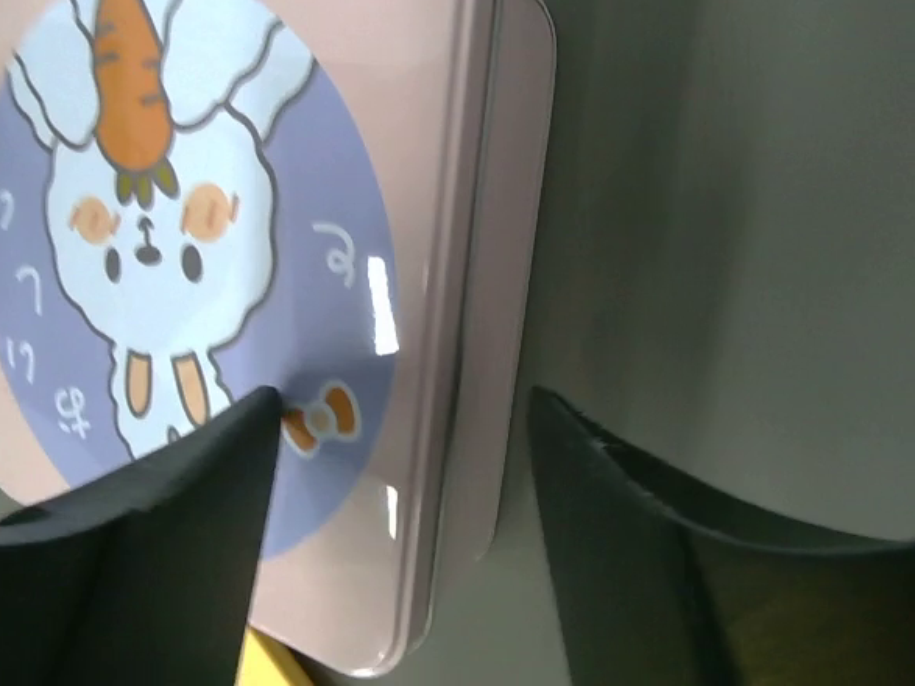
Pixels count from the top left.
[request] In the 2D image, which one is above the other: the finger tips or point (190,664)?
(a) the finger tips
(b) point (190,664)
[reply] a
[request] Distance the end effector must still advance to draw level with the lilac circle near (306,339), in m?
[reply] 0.006 meters
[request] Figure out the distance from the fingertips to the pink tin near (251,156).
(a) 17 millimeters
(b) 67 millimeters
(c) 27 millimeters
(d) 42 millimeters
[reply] b
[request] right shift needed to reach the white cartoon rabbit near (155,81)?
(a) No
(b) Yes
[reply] a
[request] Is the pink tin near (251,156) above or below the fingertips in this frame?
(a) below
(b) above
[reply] b
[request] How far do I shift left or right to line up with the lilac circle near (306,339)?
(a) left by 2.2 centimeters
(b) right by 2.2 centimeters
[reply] a
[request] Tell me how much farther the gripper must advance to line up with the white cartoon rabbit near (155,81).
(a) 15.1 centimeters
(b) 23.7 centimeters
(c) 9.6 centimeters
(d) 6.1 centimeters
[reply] d
